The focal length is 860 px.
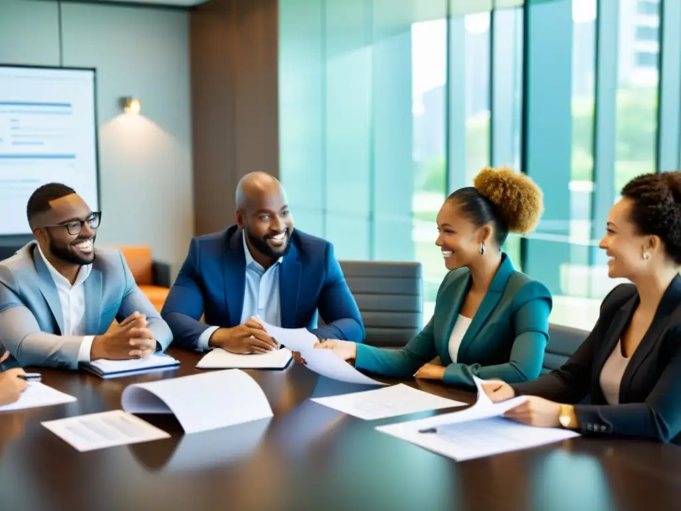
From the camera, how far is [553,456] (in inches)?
70.6

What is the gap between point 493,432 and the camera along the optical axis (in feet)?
6.40

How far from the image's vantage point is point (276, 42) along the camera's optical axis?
24.2 ft

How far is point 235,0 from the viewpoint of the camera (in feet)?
26.6

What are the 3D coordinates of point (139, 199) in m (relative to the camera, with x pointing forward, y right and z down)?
(8.89, -2.08, -0.57)

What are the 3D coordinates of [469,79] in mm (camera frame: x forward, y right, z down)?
(5730, 859, -1174)

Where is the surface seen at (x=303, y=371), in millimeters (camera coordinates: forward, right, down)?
(2662, -114, 360)

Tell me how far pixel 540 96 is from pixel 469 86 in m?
0.68

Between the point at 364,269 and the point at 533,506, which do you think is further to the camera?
the point at 364,269

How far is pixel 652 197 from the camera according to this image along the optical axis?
2119 millimetres

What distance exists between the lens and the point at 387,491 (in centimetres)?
159

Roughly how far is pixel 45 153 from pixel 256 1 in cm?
259

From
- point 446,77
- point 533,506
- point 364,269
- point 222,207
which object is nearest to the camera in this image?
point 533,506

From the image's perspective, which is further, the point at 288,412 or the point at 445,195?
the point at 445,195

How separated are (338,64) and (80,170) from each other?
3.02 meters

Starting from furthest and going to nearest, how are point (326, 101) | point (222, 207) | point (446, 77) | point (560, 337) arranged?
1. point (222, 207)
2. point (326, 101)
3. point (446, 77)
4. point (560, 337)

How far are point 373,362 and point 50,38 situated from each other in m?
6.82

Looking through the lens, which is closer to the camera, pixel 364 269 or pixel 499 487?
pixel 499 487

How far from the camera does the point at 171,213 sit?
9.09 m

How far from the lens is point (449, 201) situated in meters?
2.75

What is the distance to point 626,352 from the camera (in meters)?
2.22

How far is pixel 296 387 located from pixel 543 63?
3.39m

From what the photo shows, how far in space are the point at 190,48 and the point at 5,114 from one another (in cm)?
201
